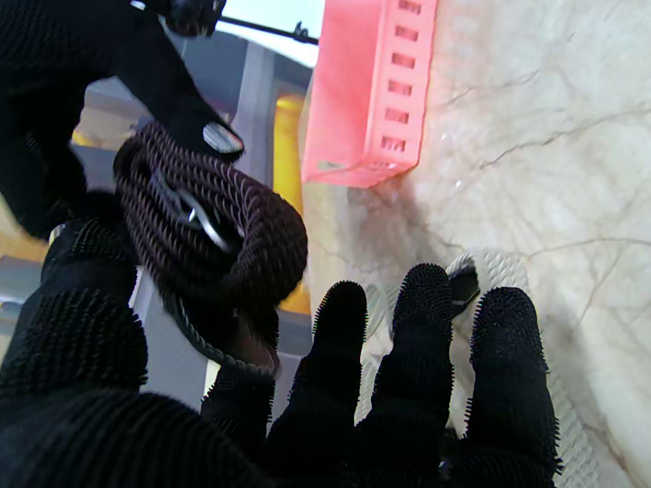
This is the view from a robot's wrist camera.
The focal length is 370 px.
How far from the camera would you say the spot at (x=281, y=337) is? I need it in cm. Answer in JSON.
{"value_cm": 53.9}
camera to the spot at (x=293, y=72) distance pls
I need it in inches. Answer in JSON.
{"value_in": 37.8}
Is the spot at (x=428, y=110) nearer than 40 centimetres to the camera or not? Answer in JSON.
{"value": true}
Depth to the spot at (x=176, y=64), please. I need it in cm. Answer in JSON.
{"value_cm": 15.0}
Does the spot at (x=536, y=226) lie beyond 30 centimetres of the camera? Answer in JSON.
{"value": false}
